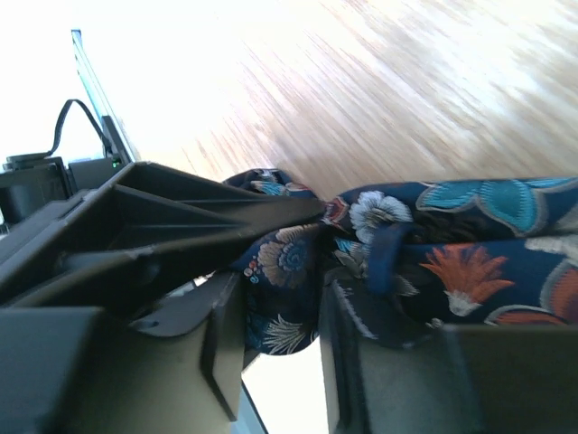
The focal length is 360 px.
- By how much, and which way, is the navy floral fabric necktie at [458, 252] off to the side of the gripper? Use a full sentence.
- In the left-right direction, the navy floral fabric necktie at [458, 252] is displaced from the claw by 0.046 metres right.
